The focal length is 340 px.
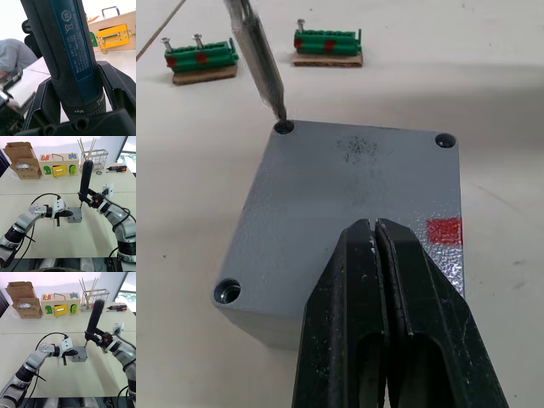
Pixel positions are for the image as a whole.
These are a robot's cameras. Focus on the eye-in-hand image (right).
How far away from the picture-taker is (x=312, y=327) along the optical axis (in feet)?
0.20

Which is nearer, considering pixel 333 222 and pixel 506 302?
pixel 333 222

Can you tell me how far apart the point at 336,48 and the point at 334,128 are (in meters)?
0.13

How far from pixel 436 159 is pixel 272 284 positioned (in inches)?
2.76

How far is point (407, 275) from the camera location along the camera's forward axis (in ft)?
0.22

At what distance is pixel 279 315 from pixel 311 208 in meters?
0.04

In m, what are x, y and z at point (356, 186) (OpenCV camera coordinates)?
(0.006, -0.006, 0.113)

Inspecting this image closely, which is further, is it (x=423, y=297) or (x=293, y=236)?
(x=293, y=236)

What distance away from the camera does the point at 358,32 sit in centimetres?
25.9

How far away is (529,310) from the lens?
0.14 metres

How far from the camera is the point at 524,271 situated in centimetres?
14.8

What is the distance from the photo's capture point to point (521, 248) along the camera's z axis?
0.506 feet

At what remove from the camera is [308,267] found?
0.327ft

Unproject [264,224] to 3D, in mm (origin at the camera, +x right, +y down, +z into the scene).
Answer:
(-25, 6, 109)

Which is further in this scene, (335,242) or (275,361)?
(275,361)

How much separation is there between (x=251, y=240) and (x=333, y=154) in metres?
0.04

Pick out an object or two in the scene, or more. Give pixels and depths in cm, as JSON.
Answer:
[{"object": "lid", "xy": [355, 182], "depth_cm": 11.5}]

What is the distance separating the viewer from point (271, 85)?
4.71 inches
